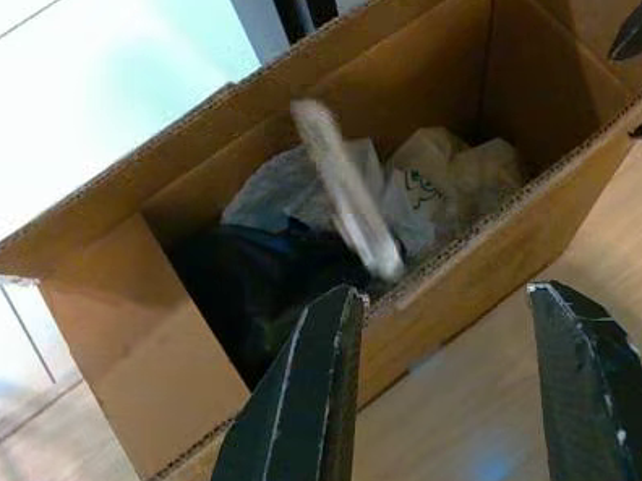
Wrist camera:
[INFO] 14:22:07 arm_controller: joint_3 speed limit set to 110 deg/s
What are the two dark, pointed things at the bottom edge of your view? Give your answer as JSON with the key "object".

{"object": "gripper fingers"}

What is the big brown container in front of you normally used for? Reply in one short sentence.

A cardboard box is normally used for storing or shipping things.

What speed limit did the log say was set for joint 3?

110 deg/s

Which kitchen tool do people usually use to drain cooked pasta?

A colander

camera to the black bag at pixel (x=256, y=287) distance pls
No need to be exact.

511 mm

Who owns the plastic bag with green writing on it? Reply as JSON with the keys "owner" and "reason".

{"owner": null, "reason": "The photo doesn't show who the bag belongs to, so I can't tell."}

